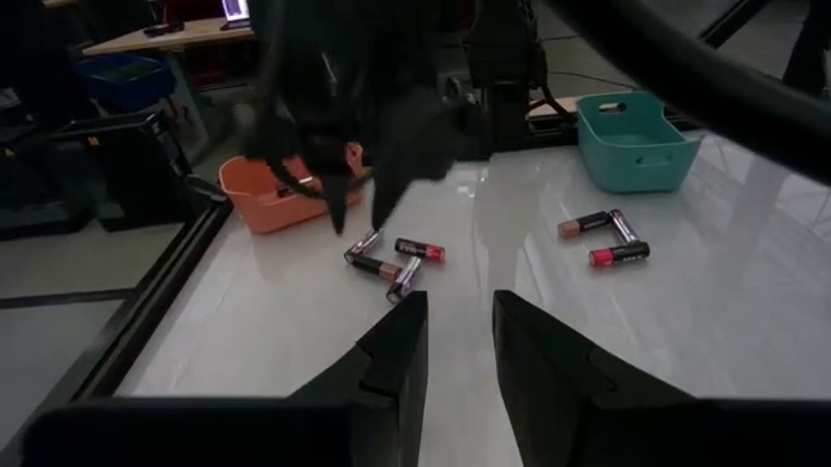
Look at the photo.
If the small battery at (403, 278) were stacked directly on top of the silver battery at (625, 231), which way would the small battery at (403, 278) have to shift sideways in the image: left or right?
right
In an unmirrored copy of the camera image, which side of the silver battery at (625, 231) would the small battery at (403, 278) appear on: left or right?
left
